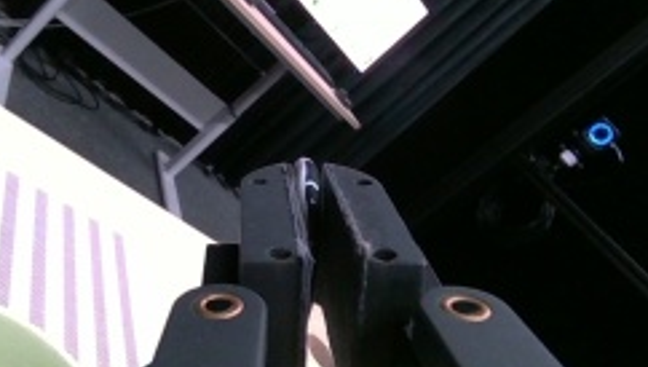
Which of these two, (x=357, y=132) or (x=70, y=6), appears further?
(x=357, y=132)

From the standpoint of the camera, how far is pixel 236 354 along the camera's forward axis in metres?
0.062

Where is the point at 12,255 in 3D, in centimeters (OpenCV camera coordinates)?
(-18.1, 4.2, 31.9)

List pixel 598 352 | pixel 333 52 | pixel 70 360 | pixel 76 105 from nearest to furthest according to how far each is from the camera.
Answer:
pixel 70 360 → pixel 598 352 → pixel 76 105 → pixel 333 52

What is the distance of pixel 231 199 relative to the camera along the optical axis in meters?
2.720

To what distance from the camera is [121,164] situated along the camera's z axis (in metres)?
2.045

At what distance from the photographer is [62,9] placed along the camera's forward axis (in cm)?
182.7

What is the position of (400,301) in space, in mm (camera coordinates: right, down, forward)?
(10, 15, 78)

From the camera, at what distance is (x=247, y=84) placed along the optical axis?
2.291m

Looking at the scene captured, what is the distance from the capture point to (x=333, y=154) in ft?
9.164

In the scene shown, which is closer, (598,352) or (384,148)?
(598,352)

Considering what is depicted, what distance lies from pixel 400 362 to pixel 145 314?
34.4cm

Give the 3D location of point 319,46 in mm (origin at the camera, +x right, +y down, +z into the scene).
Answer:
(-21, -524, 2238)

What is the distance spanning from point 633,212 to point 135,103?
1.868 metres

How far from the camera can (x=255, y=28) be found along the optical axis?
1656mm

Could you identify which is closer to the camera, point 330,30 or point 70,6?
point 70,6

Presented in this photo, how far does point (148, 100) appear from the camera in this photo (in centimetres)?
245.8

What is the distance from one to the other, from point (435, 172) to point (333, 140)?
3.356 feet

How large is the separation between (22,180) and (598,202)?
1.559 m

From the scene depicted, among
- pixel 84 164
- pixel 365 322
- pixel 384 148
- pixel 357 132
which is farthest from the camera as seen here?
pixel 357 132

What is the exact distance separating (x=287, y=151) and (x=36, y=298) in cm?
242.6

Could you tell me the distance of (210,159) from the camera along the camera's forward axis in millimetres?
2653

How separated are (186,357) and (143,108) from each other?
2558 millimetres
